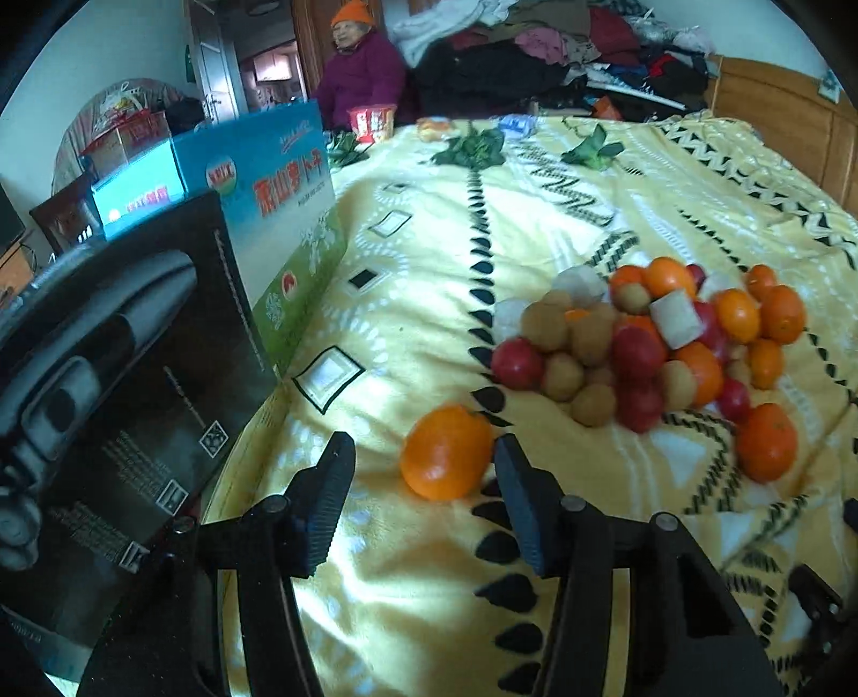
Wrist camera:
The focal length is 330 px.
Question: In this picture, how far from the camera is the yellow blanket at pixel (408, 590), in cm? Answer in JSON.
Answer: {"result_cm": 9.9}

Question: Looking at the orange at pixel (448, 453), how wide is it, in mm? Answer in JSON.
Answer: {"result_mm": 33}

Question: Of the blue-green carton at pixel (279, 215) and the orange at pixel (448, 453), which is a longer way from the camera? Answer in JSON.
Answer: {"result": "blue-green carton"}

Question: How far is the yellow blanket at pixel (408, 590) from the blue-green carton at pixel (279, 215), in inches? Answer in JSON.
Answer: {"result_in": 8.2}

